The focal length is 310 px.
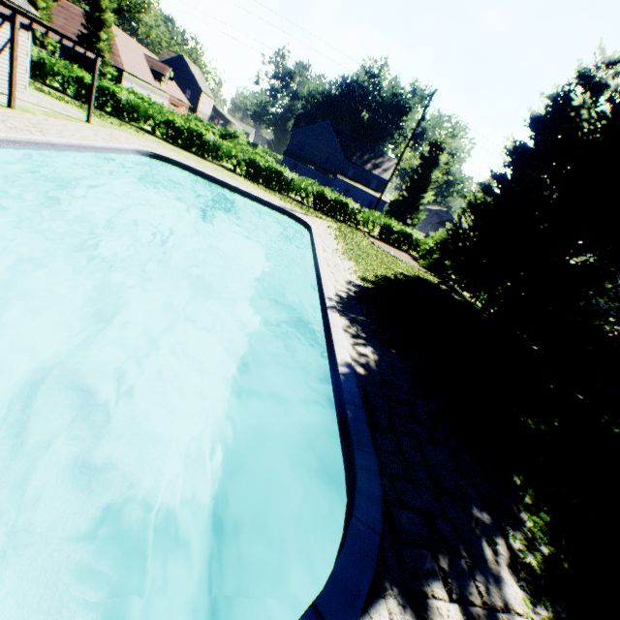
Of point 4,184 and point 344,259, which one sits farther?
point 344,259

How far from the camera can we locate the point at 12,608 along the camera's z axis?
9.89ft

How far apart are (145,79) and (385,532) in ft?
191

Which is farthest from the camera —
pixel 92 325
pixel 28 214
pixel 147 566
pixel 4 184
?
pixel 28 214

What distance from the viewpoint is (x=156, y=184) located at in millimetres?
17891

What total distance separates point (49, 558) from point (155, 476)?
1.40 m

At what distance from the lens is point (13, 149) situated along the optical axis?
360 inches

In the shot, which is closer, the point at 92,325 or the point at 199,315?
the point at 92,325

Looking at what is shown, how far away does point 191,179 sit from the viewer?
60.5ft

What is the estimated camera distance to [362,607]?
8.15 ft

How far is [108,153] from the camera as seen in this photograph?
44.8 feet

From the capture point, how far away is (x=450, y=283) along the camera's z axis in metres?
22.7

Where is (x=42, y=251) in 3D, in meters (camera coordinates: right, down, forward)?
(-7.76, -1.70, 8.98)

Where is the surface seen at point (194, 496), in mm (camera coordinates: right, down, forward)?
(-1746, 2813, 4676)

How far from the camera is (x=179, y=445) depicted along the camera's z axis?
5336 millimetres

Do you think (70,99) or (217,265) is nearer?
(217,265)

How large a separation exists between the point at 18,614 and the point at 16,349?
430cm

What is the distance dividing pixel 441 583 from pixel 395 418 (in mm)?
2206

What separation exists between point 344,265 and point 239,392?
739 centimetres

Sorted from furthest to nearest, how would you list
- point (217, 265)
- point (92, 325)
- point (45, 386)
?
point (217, 265) > point (92, 325) > point (45, 386)

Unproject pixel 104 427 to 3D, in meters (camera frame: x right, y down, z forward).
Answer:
(-3.35, 1.91, 5.04)

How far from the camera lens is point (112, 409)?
540 centimetres

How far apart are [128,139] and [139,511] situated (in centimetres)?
1903
